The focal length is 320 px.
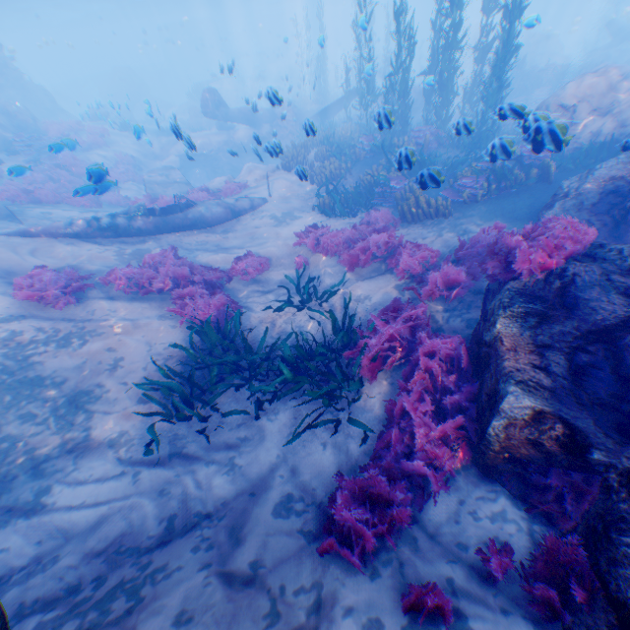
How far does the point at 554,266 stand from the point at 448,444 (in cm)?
292

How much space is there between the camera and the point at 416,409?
4.70 meters

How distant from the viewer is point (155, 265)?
27.6ft

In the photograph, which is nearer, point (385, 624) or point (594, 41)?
point (385, 624)

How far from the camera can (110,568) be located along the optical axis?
3590 millimetres

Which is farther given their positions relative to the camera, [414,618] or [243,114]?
[243,114]

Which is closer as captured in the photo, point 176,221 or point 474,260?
point 474,260

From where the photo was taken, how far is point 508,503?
3.68m

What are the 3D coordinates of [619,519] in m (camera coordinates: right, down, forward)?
(2.46, 1.65, 2.54)

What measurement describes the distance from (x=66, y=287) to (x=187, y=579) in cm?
712

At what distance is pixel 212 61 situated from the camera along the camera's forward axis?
5322cm

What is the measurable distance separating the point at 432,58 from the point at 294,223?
10784mm

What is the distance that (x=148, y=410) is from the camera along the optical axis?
5551 mm

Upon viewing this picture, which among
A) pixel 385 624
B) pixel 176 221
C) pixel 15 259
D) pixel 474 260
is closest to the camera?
pixel 385 624

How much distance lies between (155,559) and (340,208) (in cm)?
1036

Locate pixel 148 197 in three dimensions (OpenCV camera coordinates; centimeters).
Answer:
(-711, -501, 1342)

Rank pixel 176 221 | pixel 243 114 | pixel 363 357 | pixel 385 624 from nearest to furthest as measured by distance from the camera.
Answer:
pixel 385 624 < pixel 363 357 < pixel 176 221 < pixel 243 114

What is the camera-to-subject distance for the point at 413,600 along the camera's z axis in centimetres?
267

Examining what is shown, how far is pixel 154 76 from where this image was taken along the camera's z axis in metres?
51.4

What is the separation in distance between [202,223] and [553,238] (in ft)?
34.8

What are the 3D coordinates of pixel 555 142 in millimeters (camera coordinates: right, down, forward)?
(4298, -3085, 5625)

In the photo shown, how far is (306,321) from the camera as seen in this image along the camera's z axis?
7105 mm

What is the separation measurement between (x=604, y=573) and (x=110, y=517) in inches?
210
